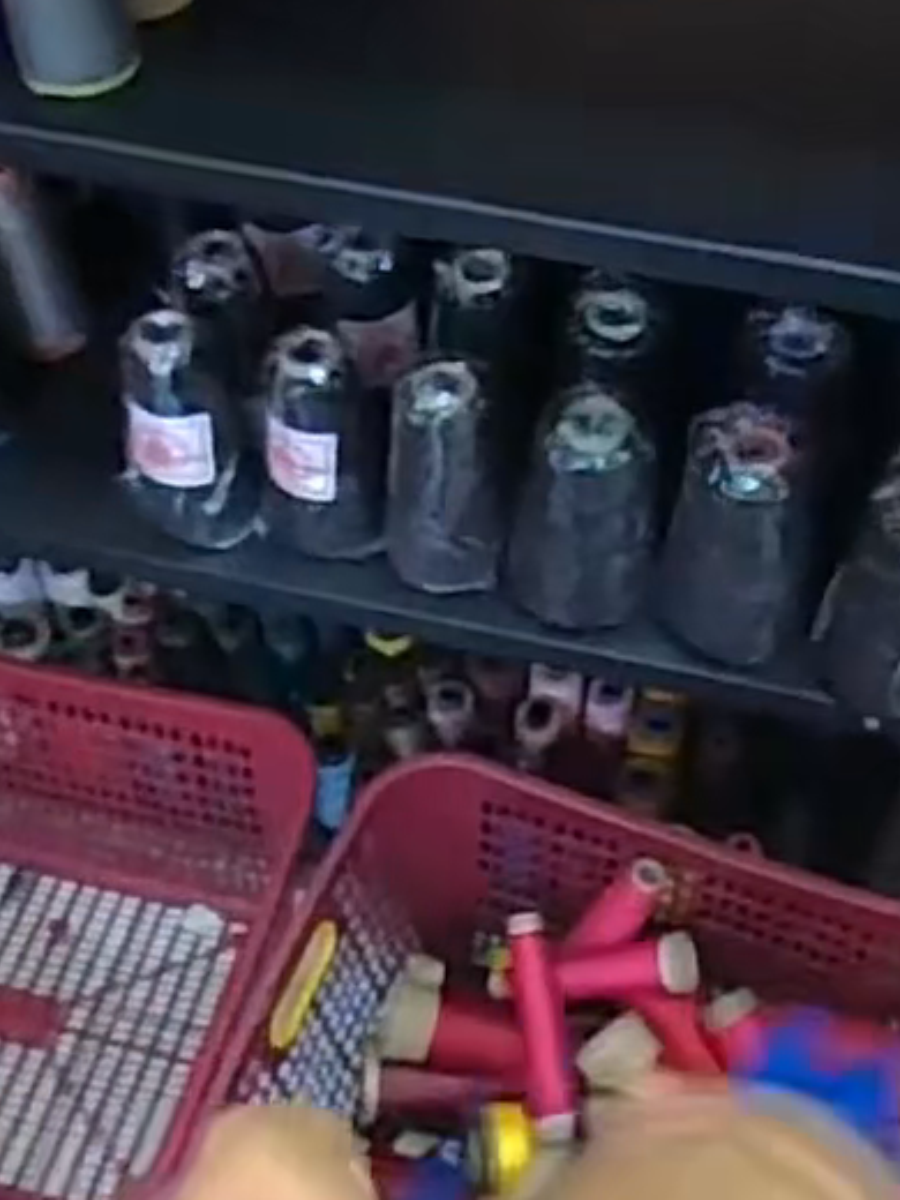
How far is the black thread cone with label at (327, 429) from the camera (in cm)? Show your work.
Edge pixels: (320, 328), (320, 558)
Actual span ≈ 15.8 cm
Apparent span = 558 − 328 = 230 px
Focal length ≈ 1480 px
Distance = focal length × actual span / apparent span = 1480 × 15.8 / 230 = 101.7 cm
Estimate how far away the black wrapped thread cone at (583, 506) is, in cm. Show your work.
Edge pixels: (616, 392), (561, 630)
Actual span ≈ 16.0 cm
Apparent span = √((616 − 561)² + (630 − 392)²) = 244 px
Distance = focal length × actual span / apparent span = 1480 × 16.0 / 244 = 97.0 cm
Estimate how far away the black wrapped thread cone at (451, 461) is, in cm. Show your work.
Edge pixels: (444, 356), (444, 595)
Actual span ≈ 16.1 cm
Apparent span = 595 − 356 = 239 px
Distance = focal length × actual span / apparent span = 1480 × 16.1 / 239 = 99.7 cm
